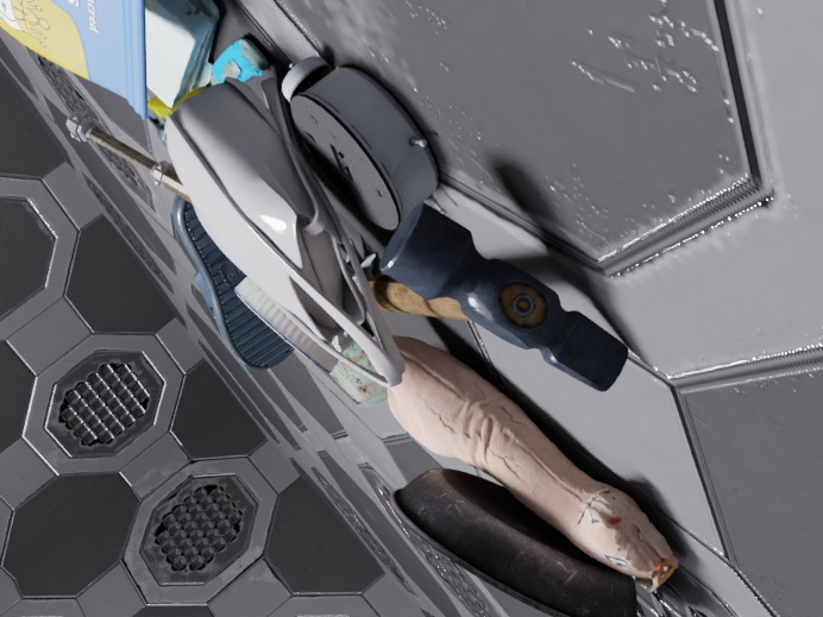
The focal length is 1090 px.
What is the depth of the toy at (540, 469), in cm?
77.7
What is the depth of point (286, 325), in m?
0.980
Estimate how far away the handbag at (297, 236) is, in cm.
73.3
